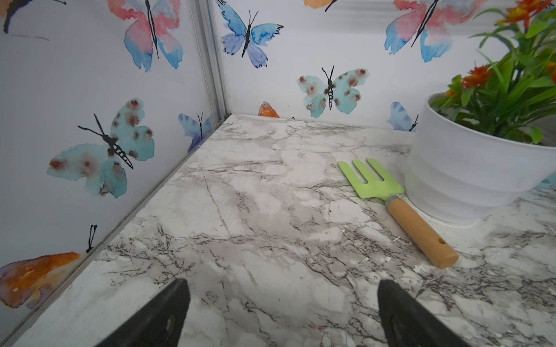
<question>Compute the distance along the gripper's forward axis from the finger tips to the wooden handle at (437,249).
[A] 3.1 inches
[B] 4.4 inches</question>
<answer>[A]</answer>
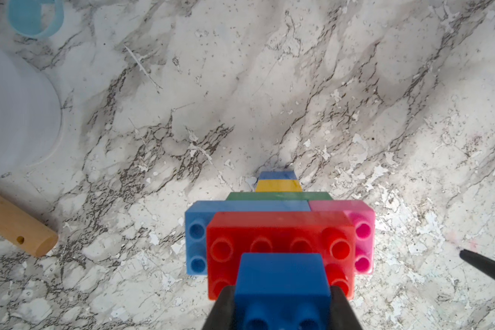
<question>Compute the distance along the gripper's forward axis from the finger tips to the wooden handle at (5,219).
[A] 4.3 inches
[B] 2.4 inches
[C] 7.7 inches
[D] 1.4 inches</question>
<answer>[A]</answer>
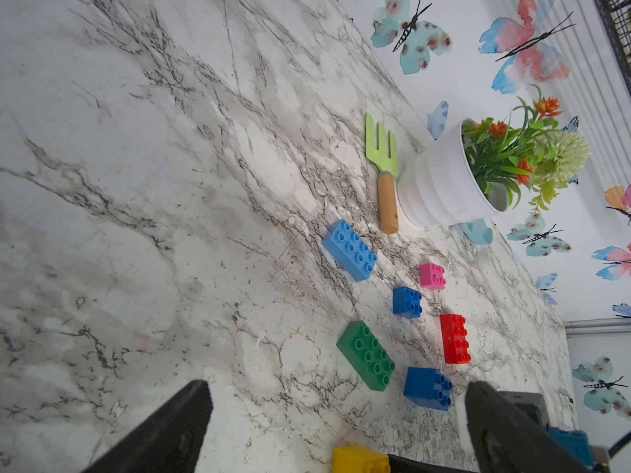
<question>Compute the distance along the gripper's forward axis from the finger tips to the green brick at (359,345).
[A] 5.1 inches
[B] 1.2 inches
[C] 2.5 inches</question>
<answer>[A]</answer>
